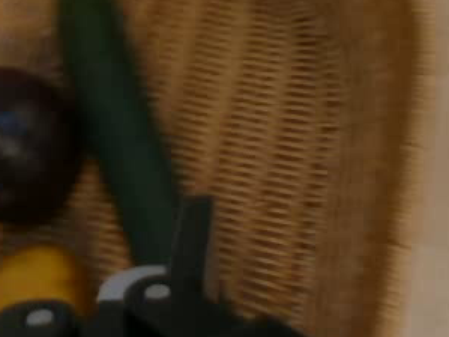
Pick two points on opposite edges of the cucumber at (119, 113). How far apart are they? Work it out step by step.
Actual size ≈ 3.6 cm
Opposite edges: (83, 126), (148, 104)
Apparent size = √((148 − 83)² + (126 − 104)²) = 69 px
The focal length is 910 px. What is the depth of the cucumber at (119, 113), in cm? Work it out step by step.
Distance = focal length × actual size ÷ apparent size = 910 × 3.6 ÷ 69 = 47.5 cm
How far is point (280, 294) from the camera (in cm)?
45.1
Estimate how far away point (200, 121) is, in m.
0.49
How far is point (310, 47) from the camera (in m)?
0.50
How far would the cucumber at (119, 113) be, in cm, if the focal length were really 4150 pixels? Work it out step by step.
Distance = focal length × actual size ÷ apparent size = 4150 × 3.6 ÷ 69 = 216.5 cm
